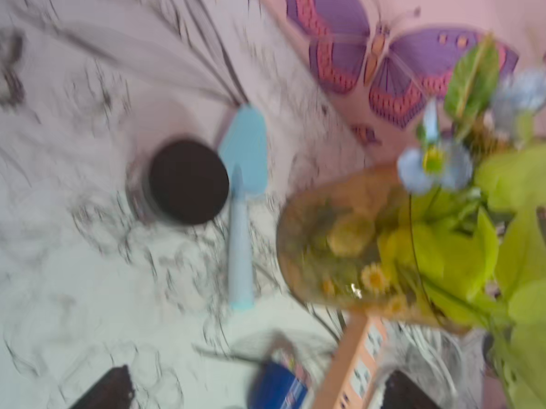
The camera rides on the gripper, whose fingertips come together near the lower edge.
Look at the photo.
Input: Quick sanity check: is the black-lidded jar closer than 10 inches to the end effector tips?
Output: yes
